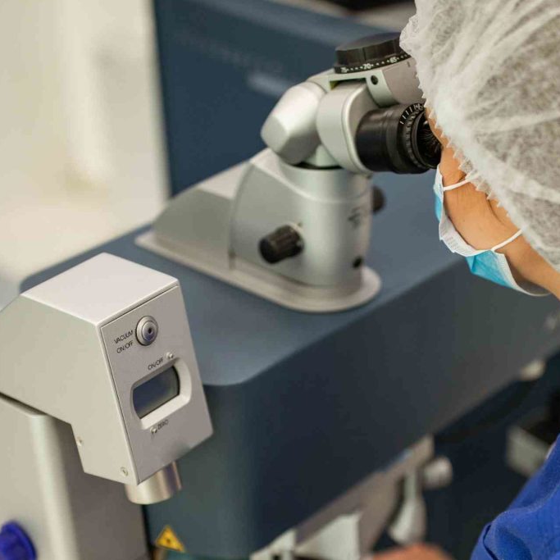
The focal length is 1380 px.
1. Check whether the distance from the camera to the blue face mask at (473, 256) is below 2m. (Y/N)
Y
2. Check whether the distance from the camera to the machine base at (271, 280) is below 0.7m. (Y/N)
N
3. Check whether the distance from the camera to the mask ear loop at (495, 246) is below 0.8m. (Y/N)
N
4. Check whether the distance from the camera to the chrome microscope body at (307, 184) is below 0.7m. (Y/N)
N
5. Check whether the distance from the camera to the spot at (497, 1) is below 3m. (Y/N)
Y
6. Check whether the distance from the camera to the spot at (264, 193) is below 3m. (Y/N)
Y
